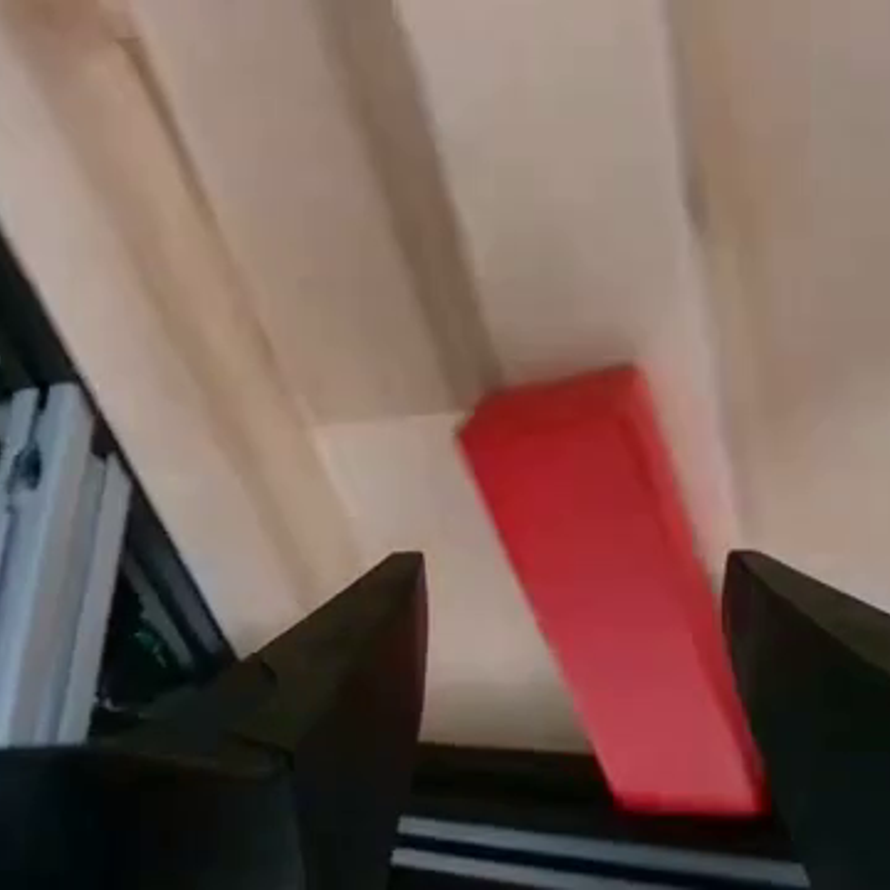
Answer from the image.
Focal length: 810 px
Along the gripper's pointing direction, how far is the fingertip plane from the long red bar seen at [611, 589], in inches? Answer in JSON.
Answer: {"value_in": 1.0}
